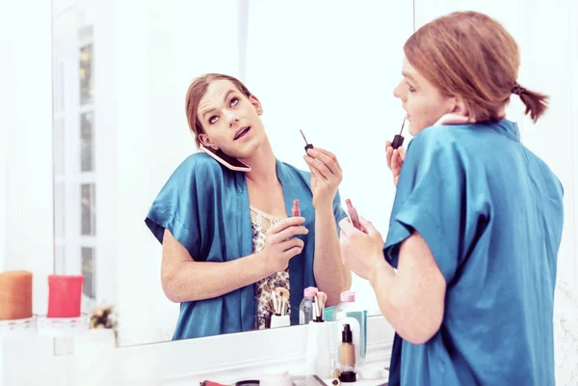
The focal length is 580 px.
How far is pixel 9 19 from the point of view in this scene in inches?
51.4

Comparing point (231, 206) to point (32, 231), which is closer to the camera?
point (32, 231)

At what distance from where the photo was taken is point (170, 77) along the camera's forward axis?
1470 mm

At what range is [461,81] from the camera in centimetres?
117

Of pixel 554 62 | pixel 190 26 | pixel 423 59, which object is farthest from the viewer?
pixel 554 62

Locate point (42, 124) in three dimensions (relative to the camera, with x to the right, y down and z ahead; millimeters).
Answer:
(-572, -160, 1336)

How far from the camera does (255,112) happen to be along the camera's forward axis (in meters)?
1.61

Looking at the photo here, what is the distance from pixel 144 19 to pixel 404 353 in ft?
3.33

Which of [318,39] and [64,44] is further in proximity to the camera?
[318,39]

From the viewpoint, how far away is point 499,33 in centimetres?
119

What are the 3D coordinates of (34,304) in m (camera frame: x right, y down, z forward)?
(-0.59, 0.26, 1.32)

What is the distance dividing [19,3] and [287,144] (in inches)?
30.3

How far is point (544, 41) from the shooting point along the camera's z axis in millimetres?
1996

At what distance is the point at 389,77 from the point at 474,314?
976 millimetres

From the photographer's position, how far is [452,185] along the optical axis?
1.09m

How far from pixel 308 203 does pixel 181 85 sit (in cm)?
50

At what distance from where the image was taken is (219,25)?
5.01ft

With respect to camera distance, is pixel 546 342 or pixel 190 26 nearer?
pixel 546 342

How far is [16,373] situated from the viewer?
50.9 inches

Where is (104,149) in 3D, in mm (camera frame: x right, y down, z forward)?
(-449, -107, 1399)

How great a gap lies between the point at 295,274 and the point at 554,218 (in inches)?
27.8

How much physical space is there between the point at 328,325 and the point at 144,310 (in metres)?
0.54

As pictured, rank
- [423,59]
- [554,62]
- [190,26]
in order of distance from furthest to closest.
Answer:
[554,62] > [190,26] > [423,59]
